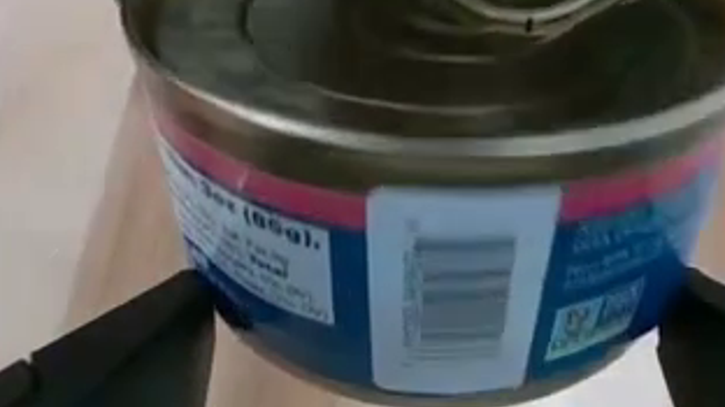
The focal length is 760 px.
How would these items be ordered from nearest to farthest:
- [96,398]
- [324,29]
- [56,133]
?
[96,398] < [324,29] < [56,133]

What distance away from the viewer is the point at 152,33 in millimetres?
87

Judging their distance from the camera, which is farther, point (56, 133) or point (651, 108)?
point (56, 133)

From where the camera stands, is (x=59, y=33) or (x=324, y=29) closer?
(x=324, y=29)

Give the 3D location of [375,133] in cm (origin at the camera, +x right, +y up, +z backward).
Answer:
(0.1, 0.7, -7.2)

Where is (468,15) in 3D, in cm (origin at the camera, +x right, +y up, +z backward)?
(1.3, 2.4, -9.5)

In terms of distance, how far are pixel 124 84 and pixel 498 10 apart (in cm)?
17.4

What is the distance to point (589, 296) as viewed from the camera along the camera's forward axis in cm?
8.5

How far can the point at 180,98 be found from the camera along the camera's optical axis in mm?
80

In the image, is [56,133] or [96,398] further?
[56,133]

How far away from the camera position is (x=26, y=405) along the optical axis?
6.6 cm

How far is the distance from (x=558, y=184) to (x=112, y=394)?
4.7cm

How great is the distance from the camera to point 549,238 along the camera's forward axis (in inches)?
3.04

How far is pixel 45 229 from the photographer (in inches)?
8.76

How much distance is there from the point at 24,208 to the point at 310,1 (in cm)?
16.0

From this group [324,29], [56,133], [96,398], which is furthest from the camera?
[56,133]

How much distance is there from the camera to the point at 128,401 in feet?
0.26

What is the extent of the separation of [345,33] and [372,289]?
0.03 meters

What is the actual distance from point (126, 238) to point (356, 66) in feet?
0.51

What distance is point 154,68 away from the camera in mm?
82

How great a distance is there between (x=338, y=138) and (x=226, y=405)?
15.4cm

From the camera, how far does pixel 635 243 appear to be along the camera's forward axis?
82mm

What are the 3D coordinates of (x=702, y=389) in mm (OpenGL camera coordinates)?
(42, -23, -93)
